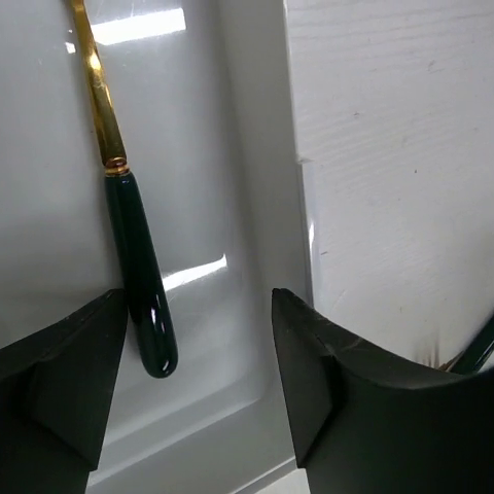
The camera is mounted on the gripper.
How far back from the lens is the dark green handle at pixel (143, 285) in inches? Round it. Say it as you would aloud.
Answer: Six inches
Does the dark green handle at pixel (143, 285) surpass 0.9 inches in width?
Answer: No
